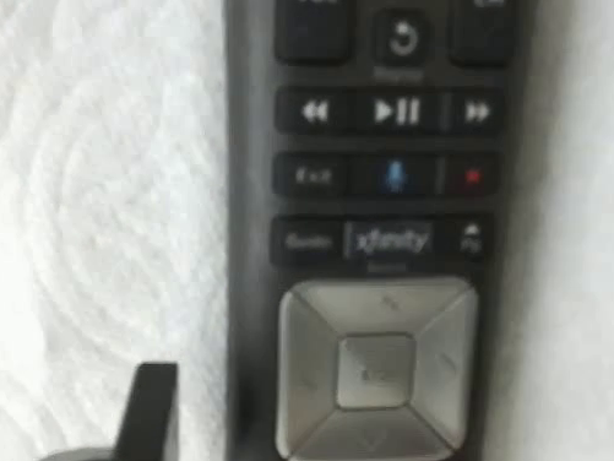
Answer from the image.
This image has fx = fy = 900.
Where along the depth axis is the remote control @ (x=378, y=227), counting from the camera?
The camera is 14.3 cm from the remote control @ (x=378, y=227).
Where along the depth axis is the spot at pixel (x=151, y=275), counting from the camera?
The camera is 15.8 cm from the spot at pixel (x=151, y=275).
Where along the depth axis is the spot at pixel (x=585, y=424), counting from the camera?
The camera is 17.3 cm from the spot at pixel (x=585, y=424).
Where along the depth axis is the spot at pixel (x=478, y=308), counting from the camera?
The camera is 15.3 cm from the spot at pixel (x=478, y=308).
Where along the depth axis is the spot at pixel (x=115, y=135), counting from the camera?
The camera is 15.2 cm from the spot at pixel (x=115, y=135).
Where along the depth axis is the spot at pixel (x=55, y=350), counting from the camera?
The camera is 16.0 cm from the spot at pixel (x=55, y=350).
